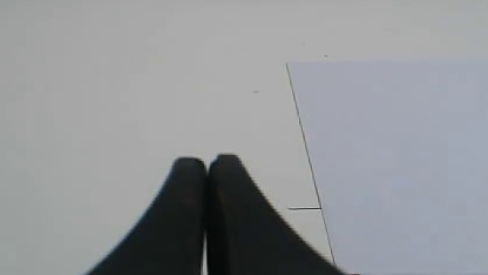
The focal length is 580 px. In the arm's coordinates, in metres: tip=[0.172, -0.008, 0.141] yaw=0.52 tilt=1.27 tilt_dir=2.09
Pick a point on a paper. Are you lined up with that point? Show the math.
Paper: pixel (445, 162)
Spot straight below the gripper: below the image
Error right in the image ≈ 0.163 m
Error up in the image ≈ 0.195 m
Image right, in the arm's axes = (cos(yaw), sin(yaw)) = (cos(0.52), sin(0.52)) = (0.868, 0.497)
Image up, in the arm's axes = (-sin(yaw), cos(yaw)) = (-0.497, 0.868)
Move = error right × image right + error up × image up = 0.163 × (0.868, 0.497) + 0.195 × (-0.497, 0.868) = (0.045, 0.250) m
Target = tip + move = (0.172, -0.008) + (0.045, 0.250) = (0.217, 0.242) m
Length of the move = √(0.045² + 0.250²) = 0.254 m
Lined up (within 0.02 m)? 0.254 ≥ 0.02, so no
